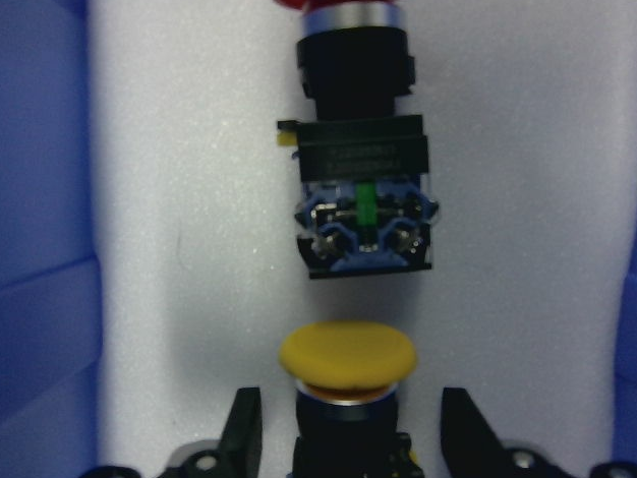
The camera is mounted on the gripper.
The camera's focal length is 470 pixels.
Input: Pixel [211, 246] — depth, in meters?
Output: 0.151m
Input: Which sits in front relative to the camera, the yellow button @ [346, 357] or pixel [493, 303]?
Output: The yellow button @ [346, 357]
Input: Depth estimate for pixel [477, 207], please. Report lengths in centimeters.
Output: 15.0cm
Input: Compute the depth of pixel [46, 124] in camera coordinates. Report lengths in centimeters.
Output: 12.6cm
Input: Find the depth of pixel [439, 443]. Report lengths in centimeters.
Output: 15.9cm
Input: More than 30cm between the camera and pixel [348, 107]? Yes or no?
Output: No
